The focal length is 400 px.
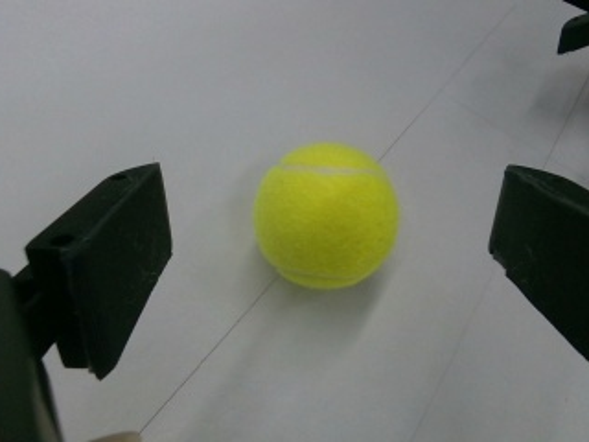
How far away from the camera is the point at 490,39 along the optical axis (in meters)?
0.355

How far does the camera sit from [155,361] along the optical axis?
17.2 centimetres

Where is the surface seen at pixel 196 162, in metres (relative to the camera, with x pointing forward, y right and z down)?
(0.230, -0.056, -0.033)

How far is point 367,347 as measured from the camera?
0.190 meters

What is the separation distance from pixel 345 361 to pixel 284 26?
0.254 m

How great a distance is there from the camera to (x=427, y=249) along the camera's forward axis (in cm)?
22.4

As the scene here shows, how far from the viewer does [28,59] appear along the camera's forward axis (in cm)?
25.4

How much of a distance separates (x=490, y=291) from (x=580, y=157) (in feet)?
0.509

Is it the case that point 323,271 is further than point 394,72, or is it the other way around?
point 394,72

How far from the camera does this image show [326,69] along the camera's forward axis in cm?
29.3

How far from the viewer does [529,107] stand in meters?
0.311

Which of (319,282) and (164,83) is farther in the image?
(164,83)

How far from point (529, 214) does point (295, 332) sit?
0.125 meters

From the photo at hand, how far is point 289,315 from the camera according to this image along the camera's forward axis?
192mm

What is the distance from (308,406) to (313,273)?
5.8 cm

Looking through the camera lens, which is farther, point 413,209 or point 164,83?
point 164,83

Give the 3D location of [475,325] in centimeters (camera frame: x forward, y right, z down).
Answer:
(20.5, 9.5, 5.4)

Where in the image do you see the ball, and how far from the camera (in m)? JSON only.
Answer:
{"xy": [326, 214], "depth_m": 0.157}
